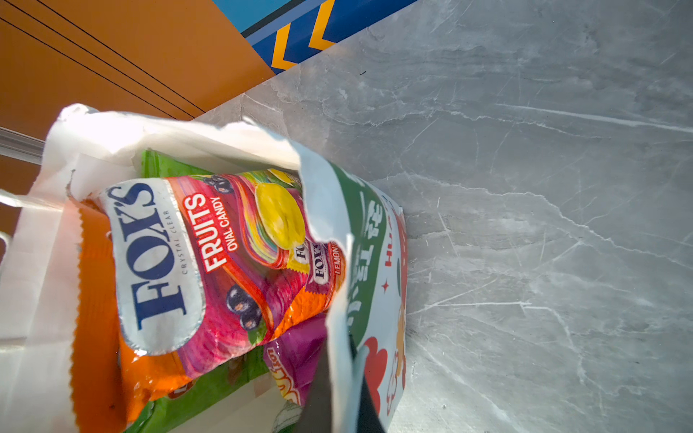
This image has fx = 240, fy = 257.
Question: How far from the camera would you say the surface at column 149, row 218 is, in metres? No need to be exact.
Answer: It's roughly 0.11 m from the lens.

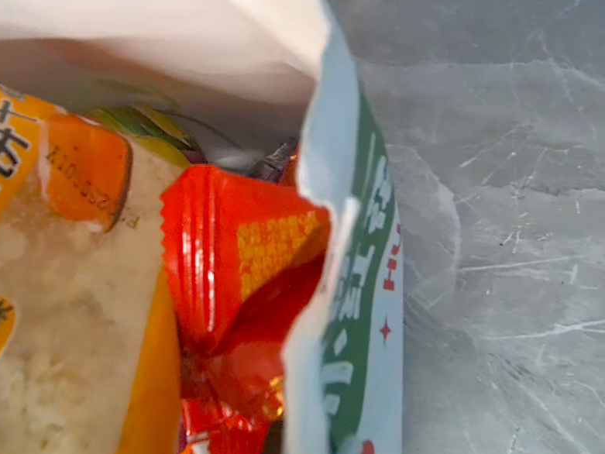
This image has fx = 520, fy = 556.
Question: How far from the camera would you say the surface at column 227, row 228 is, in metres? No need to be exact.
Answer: It's roughly 0.11 m from the lens.

